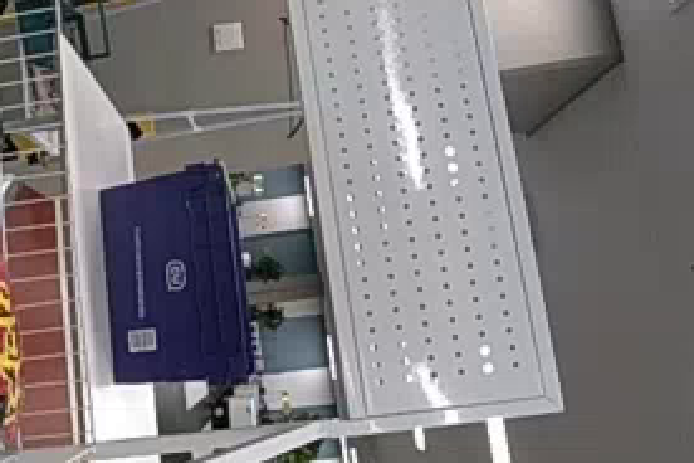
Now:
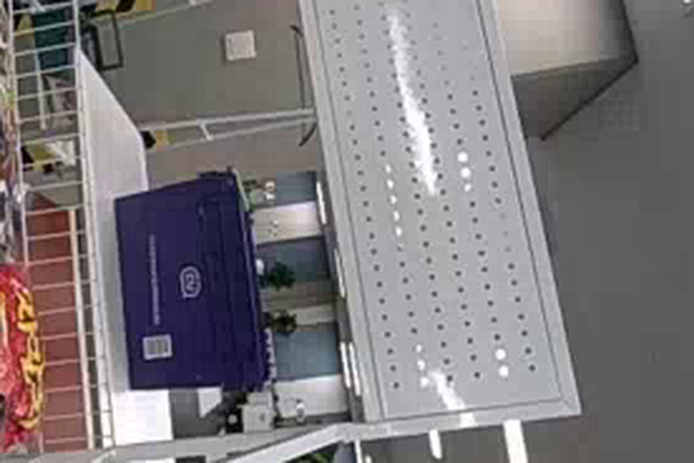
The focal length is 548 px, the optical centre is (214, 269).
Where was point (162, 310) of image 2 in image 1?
[147, 303]
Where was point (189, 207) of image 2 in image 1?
[175, 199]
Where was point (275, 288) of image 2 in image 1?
[262, 281]
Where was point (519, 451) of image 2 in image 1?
[501, 445]
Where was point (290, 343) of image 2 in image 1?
[277, 336]
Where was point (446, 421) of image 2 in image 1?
[430, 418]
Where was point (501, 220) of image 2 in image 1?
[488, 216]
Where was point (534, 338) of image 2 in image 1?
[518, 335]
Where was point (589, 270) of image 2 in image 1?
[572, 266]
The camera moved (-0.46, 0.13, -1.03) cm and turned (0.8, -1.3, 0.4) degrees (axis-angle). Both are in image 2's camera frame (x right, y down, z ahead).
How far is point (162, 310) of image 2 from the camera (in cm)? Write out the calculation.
In image 1: (147, 303)
Lens distortion: small
Without the rotation = (147, 303) rotated by (-0.8, 1.3, -0.4) degrees = (160, 311)
Shift in x = 160 - 162 = -2 px, too small to triangulate
Estimated depth ≈ 134.1 cm
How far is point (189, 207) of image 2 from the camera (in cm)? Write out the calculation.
In image 1: (175, 199)
Lens distortion: small
Without the rotation = (175, 199) rotated by (-0.8, 1.3, -0.4) degrees = (187, 207)
Shift in x = 187 - 189 = -2 px, too small to triangulate
Estimated depth ≈ 136.8 cm
